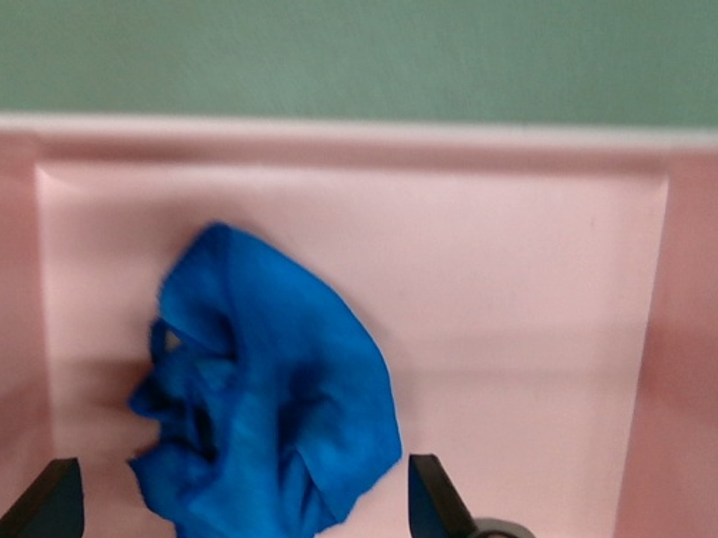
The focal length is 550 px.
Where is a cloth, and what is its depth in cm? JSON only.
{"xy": [267, 391], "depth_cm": 23.2}
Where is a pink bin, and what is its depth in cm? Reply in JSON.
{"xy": [537, 276], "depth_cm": 26.9}
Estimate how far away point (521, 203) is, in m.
0.262
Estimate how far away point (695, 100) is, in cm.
25.5
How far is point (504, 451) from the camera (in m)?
0.288
